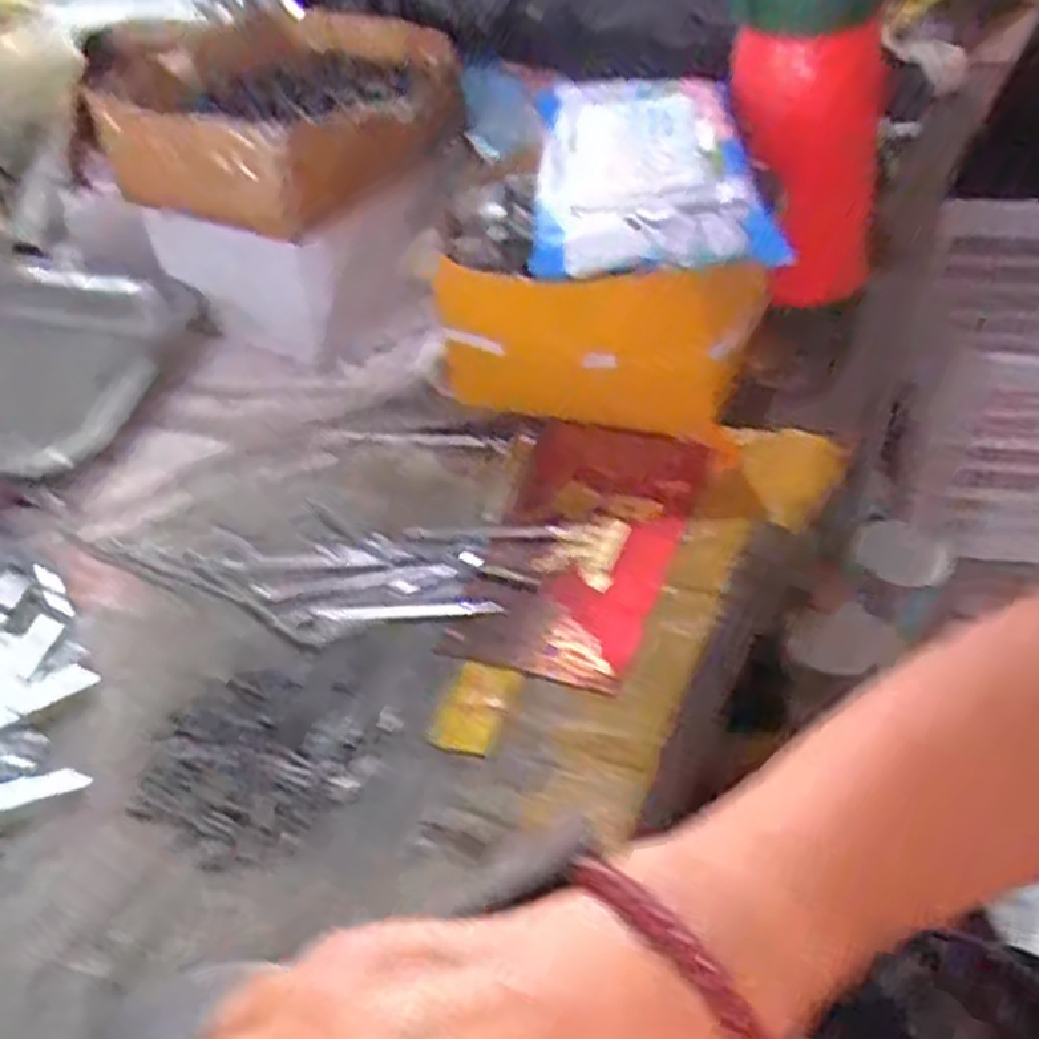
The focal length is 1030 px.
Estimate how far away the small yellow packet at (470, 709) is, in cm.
43.2
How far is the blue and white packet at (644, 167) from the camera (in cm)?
52.2
